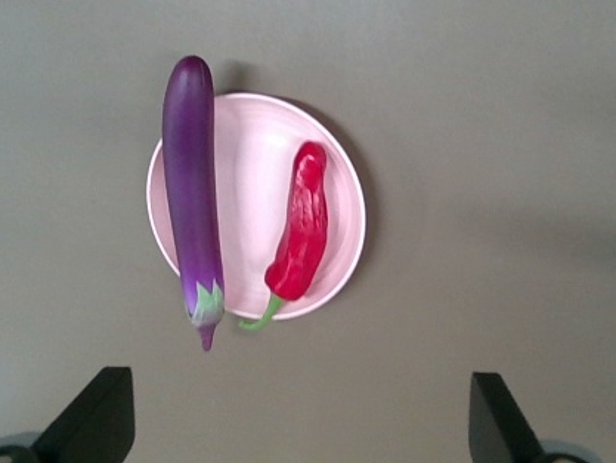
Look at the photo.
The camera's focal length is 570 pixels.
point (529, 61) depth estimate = 15.9 in
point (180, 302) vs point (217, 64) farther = point (180, 302)
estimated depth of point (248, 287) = 20.9 in
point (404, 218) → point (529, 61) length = 6.2 in
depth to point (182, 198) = 17.9 in
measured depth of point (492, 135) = 16.9 in
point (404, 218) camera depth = 18.7 in
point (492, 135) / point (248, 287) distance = 9.9 in
